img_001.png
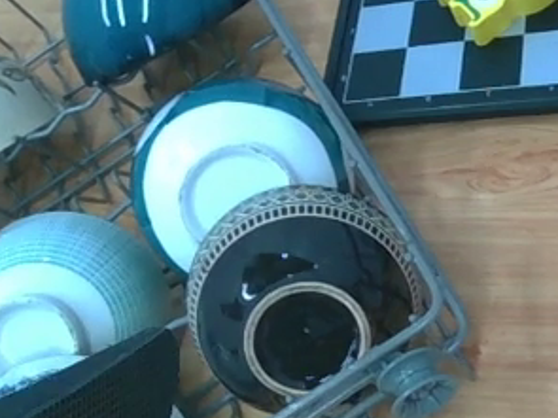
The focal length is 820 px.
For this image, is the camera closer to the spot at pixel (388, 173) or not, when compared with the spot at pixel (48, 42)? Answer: Yep
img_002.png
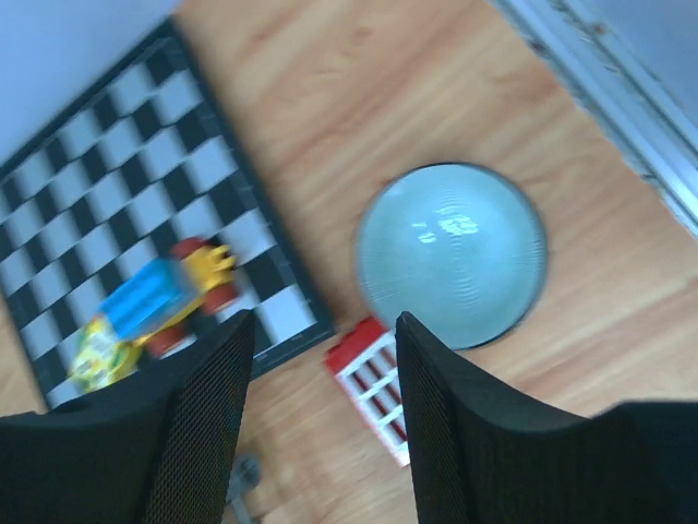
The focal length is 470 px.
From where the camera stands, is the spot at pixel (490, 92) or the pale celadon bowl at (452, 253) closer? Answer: pale celadon bowl at (452, 253)
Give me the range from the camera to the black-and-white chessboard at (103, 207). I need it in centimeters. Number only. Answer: 43
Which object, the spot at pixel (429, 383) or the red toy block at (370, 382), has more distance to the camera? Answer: red toy block at (370, 382)
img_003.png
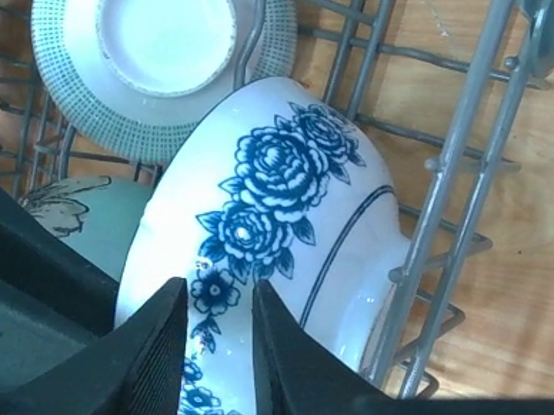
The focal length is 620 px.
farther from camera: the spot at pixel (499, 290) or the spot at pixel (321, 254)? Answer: spot at pixel (499, 290)
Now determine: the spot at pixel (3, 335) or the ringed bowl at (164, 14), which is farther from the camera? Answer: ringed bowl at (164, 14)
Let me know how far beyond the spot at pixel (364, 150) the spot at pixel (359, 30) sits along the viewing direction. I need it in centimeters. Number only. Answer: 8
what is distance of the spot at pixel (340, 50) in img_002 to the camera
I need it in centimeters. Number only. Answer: 38
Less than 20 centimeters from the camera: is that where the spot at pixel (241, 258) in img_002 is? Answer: Nope
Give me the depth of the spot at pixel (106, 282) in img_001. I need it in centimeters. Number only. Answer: 43
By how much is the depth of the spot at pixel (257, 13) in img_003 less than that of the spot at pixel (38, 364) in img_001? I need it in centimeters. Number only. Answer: 20
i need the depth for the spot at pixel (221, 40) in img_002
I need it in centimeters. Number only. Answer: 42
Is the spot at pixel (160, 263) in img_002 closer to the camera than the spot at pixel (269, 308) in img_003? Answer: Nope
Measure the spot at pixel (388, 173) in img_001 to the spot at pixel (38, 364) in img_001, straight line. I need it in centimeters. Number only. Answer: 21
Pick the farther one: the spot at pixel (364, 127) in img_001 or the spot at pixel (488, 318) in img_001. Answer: spot at pixel (364, 127) in img_001
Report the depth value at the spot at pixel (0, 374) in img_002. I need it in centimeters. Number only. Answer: 51
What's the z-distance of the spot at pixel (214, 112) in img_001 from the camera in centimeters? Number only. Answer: 40
